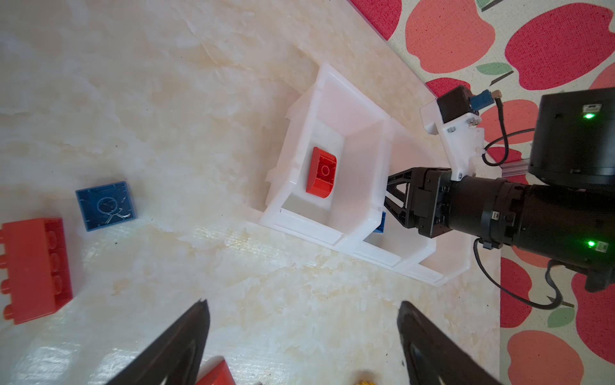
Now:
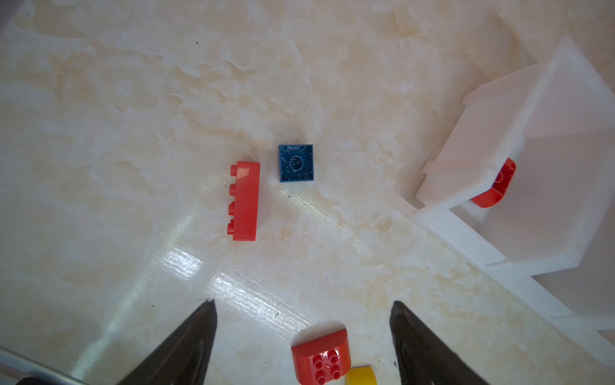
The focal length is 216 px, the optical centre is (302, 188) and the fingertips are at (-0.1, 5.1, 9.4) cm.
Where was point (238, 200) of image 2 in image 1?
[15, 271]
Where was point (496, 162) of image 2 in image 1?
[296, 161]
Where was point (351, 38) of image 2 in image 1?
[160, 70]
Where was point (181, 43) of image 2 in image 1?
out of view
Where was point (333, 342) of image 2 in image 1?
[211, 381]
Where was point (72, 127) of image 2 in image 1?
out of view
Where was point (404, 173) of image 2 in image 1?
[249, 186]
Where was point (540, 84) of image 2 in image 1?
[314, 98]
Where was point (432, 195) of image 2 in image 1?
[270, 200]
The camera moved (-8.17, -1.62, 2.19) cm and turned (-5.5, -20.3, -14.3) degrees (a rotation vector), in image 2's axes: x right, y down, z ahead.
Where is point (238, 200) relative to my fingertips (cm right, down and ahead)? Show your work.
Same point in image 1: (15, 271)
Lens distortion: small
Corrected for the turn = (15, 271) rotated by (5.5, 20.3, 14.3) degrees = (160, 185)
Shift in x = 160 − 238 = -78 px
Pixels from centre = 160 − 302 = -142 px
Depth = (focal length × move right − pixels from centre × move ahead) ÷ shift = (216 × (-8.17) − (-142) × 2.19) ÷ (-78) = (-1764.72 − (-310.98)) ÷ (-78) = -1453.74 ÷ (-78) = 18.6 cm
Right of the camera = (x − centre x) × depth ÷ focal length = (238 − 302) × 18.6 ÷ 216 = -5.5 cm
Down from the camera = (y − centre y) × depth ÷ focal length = (200 − 188) × 18.6 ÷ 216 = 1.0 cm
Offset = (right, down, depth) − fingertips = (-5.5, 1.0, 18.6) − (-0.1, 5.1, 9.4) = (-5.4, -4.1, 9.2) cm
If I closed now, would that point be between the fingertips? no
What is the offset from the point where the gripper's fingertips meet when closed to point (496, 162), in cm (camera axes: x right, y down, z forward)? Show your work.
Same point in image 1: (296, 161)
Lens distortion: small
Corrected for the turn = (296, 161) rotated by (5.5, 20.3, 14.3) degrees = (385, 147)
Shift in x = 385 − 496 = -111 px
Pixels from centre = 385 − 302 = 83 px
Depth = (focal length × move right − pixels from centre × move ahead) ÷ shift = (216 × (-8.17) − 83 × 2.19) ÷ (-111) = (-1764.72 − 181.77) ÷ (-111) = -1946.49 ÷ (-111) = 17.5 cm
Right of the camera = (x − centre x) × depth ÷ focal length = (496 − 302) × 17.5 ÷ 216 = 15.7 cm
Down from the camera = (y − centre y) × depth ÷ focal length = (162 − 188) × 17.5 ÷ 216 = -2.1 cm
Offset = (right, down, depth) − fingertips = (15.7, -2.1, 17.5) − (-0.1, 5.1, 9.4) = (15.8, -7.2, 8.1) cm
If I closed now, would that point be between the fingertips? no
